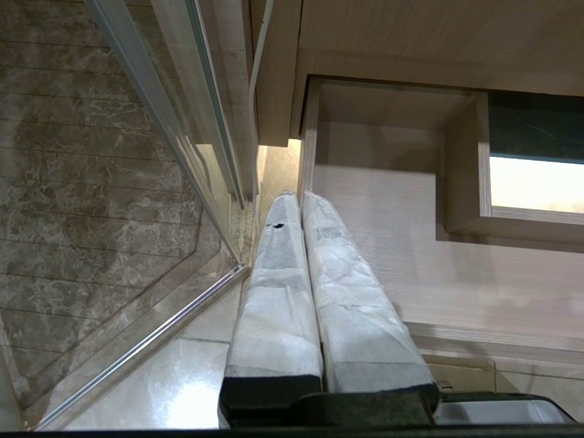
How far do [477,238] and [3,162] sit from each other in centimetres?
104.2

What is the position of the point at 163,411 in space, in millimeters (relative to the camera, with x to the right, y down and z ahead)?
(-269, 403, 803)

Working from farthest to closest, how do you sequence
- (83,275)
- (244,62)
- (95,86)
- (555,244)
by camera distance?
(95,86), (83,275), (555,244), (244,62)

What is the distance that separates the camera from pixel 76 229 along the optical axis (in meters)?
0.87

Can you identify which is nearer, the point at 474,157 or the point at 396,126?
the point at 474,157

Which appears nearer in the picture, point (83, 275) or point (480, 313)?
point (480, 313)

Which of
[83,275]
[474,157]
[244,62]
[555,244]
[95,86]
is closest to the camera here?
[244,62]

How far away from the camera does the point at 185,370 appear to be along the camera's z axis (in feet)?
2.72

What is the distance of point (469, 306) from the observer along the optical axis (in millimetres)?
679

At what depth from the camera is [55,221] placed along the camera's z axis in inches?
34.33

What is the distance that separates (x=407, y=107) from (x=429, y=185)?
0.470 feet

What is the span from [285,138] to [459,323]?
43.6 centimetres

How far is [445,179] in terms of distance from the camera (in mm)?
714

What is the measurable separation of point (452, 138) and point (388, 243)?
21.3cm

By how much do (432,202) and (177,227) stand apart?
543mm

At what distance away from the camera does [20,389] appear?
0.78 metres

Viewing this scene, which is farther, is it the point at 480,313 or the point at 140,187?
the point at 140,187

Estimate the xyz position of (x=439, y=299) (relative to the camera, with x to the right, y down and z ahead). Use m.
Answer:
(0.244, 0.135, 0.677)

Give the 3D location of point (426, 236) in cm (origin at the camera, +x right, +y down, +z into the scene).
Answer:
(23.0, 3.0, 69.9)

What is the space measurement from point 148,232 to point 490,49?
72.8 cm

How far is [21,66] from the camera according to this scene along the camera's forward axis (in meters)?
0.97

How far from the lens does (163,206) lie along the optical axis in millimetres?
905

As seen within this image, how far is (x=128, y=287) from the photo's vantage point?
0.85 meters
